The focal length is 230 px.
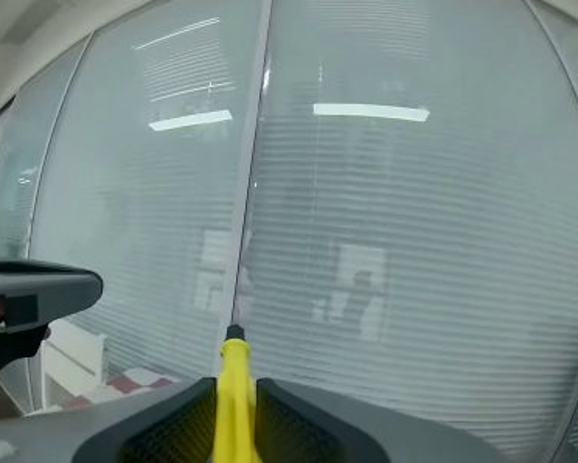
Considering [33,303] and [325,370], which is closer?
[33,303]

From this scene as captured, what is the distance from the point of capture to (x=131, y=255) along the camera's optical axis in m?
0.58

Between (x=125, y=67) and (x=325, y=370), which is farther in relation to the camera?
(x=125, y=67)

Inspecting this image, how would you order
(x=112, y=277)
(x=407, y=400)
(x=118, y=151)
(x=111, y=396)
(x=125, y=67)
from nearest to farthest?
(x=111, y=396)
(x=407, y=400)
(x=112, y=277)
(x=118, y=151)
(x=125, y=67)

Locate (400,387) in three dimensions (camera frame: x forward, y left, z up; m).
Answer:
(0.444, -0.263, -0.335)

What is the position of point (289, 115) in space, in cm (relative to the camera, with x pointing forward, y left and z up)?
(58.2, -0.8, 29.3)

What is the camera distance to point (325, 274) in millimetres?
510

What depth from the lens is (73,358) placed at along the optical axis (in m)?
0.43

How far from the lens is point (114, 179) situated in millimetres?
634

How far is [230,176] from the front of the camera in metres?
0.58

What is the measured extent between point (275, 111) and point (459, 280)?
58.4cm

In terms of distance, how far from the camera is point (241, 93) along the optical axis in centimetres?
61.3

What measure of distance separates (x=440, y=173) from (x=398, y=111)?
17.6 cm

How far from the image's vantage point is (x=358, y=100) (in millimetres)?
562

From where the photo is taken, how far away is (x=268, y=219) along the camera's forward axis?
21.57 inches

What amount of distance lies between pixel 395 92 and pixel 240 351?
671mm

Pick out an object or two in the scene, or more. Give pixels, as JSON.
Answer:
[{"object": "handle", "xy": [235, 418]}]

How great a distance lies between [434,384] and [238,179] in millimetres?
663
